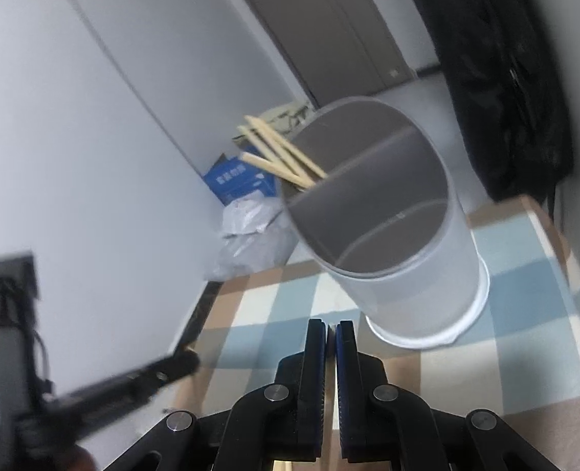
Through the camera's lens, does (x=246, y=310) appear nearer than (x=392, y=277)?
No

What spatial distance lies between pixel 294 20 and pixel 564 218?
93.05 inches

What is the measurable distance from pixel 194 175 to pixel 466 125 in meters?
1.25

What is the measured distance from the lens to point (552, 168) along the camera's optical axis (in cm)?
31.6

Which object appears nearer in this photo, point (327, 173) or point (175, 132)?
point (327, 173)

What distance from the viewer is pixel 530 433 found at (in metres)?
0.13

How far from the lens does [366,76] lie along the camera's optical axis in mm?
2233

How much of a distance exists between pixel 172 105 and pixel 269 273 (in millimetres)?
1301

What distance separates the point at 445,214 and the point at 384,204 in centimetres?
5.6

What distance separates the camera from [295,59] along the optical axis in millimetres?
2296

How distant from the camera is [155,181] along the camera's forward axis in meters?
1.25

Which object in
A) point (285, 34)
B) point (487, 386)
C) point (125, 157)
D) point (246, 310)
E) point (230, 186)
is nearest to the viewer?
point (487, 386)

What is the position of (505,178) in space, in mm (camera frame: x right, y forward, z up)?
(315, 383, 90)

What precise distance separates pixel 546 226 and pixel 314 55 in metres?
2.45

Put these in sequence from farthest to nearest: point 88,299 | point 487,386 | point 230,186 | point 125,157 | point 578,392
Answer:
point 230,186, point 125,157, point 88,299, point 487,386, point 578,392

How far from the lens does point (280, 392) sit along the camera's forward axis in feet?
0.25

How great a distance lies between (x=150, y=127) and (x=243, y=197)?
0.55 meters

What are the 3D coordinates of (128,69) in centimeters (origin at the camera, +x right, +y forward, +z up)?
(-78.1, 118.8, 77.2)

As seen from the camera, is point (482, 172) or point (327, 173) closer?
point (327, 173)

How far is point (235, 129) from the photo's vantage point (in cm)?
176.1

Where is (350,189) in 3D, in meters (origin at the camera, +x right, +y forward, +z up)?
(0.042, 0.220, 0.033)

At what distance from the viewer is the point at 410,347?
0.23 meters

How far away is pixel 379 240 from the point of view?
19.6 centimetres
